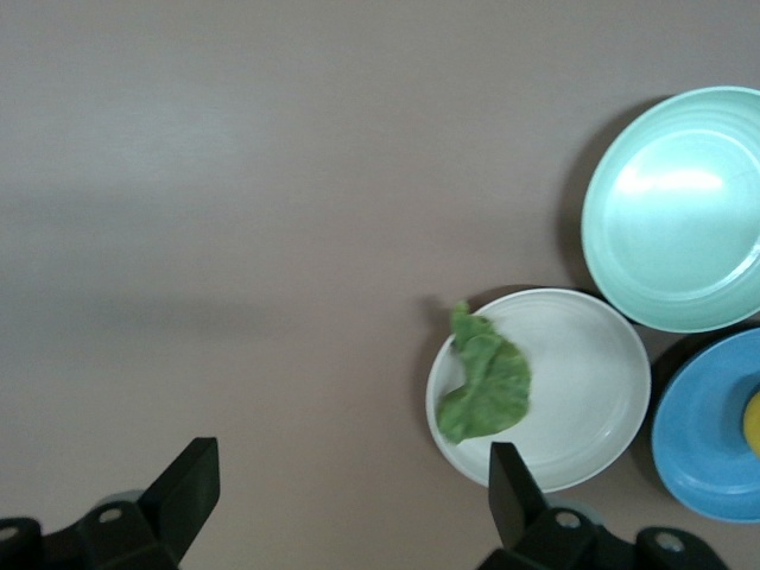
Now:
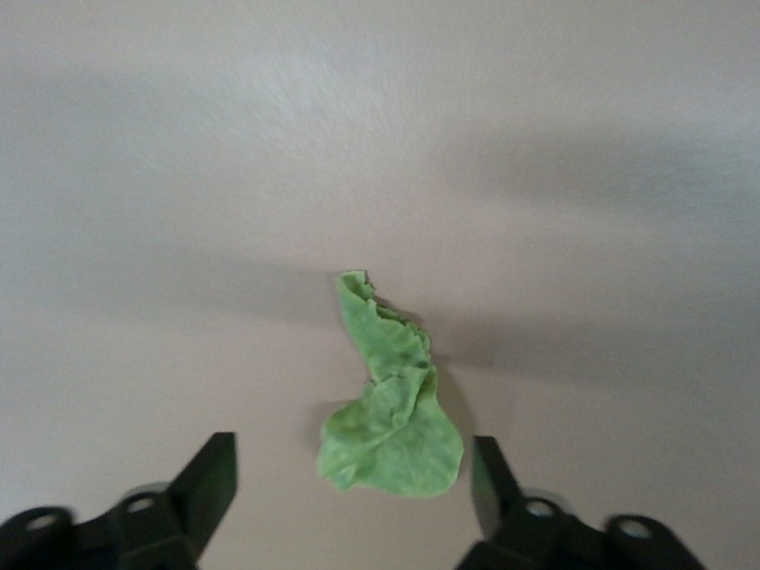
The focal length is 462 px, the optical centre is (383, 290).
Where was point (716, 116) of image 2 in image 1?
[283, 36]
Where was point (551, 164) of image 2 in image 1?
[196, 72]
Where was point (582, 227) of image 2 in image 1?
[225, 112]
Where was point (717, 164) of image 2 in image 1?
[292, 65]
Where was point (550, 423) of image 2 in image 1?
[239, 256]
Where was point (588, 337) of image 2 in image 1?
[247, 188]
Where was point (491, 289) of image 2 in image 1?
[178, 161]
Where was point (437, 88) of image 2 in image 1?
[116, 28]
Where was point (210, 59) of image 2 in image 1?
out of view
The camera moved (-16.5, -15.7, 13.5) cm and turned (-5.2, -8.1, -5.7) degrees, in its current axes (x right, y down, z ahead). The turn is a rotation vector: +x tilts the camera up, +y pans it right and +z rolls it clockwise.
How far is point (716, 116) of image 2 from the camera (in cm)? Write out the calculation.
Same point in image 1: (283, 36)
Lens distortion: small
With the camera's turn undone = (283, 36) rotated by (5.2, 8.1, 5.7) degrees = (375, -23)
Shift in x = 375 - 716 = -341 px
Pixels from centre = 375 - 383 = -8 px
Depth = (focal length * move right - pixels from centre * move ahead) / shift = (462 * (-16.5) - (-8) * 13.5) / (-341) = (-7623 - (-108)) / (-341) = -7515 / (-341) = 22.0 cm
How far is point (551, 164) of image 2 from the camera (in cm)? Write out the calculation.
Same point in image 1: (196, 72)
Lens distortion: small
With the camera's turn undone = (196, 72) rotated by (5.2, 8.1, 5.7) degrees = (285, 15)
Shift in x = 285 - 551 = -266 px
Pixels from centre = 285 - 383 = -98 px
Depth = (focal length * move right - pixels from centre * move ahead) / shift = (462 * (-16.5) - (-98) * 13.5) / (-266) = (-7623 - (-1323)) / (-266) = -6300 / (-266) = 23.7 cm
